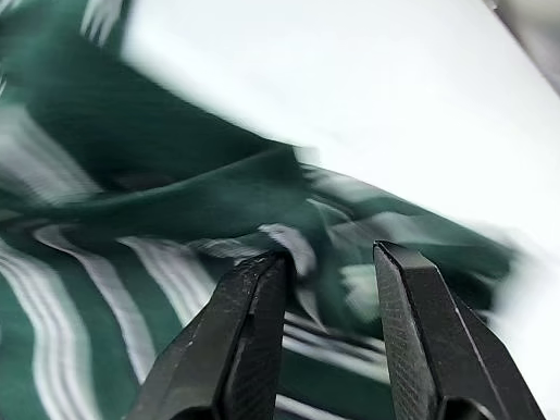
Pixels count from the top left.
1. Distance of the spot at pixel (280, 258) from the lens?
The camera is 9cm from the spot at pixel (280, 258).
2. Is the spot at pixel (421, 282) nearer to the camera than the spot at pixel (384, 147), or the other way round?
The spot at pixel (421, 282) is closest.
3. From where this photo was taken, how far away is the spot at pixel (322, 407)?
9cm from the camera.
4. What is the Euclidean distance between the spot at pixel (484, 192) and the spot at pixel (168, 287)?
Around 13cm, point to point.
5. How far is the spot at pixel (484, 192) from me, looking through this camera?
I'd say 14cm.
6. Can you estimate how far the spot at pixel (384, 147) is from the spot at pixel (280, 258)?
Approximately 9cm.
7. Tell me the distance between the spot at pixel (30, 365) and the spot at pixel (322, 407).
Approximately 10cm.
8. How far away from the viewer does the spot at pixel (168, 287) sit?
About 11cm from the camera.
